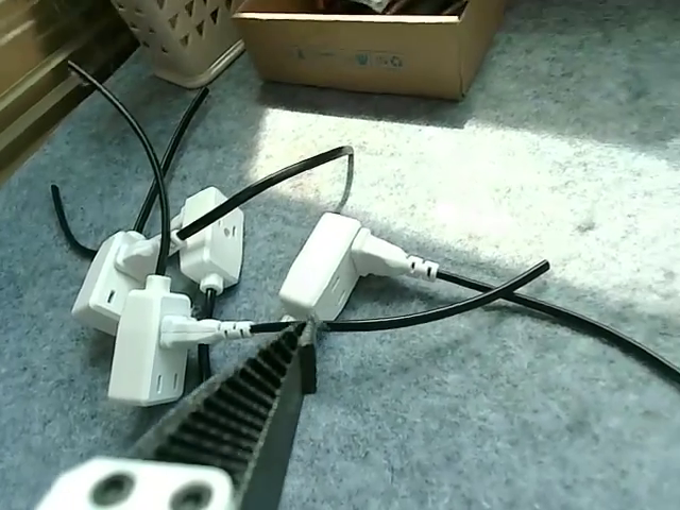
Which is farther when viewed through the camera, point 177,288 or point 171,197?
point 171,197

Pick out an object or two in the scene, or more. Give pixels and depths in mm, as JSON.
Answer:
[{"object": "cardboard box", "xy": [361, 44], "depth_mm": 277}, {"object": "pale basket", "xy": [174, 37], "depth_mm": 331}]

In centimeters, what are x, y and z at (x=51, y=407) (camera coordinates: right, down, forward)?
(-14.5, 7.6, 24.2)

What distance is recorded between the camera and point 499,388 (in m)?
0.187

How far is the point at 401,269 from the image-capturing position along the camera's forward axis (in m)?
0.211

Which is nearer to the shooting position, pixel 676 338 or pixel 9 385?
pixel 676 338

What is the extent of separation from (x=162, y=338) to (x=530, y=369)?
15.2cm

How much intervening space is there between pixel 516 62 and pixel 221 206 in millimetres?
194

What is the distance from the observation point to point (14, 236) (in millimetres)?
326

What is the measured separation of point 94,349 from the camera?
25.5cm

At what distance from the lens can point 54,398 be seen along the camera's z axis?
245 mm

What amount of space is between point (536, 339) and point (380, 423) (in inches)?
2.79

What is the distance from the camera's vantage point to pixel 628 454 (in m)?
0.164

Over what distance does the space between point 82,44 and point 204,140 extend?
179mm

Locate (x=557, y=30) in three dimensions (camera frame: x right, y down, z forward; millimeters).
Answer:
(131, -136, 291)

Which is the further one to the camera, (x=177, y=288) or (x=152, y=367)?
(x=177, y=288)

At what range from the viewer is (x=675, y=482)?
0.511ft

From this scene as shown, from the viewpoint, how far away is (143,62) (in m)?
0.409
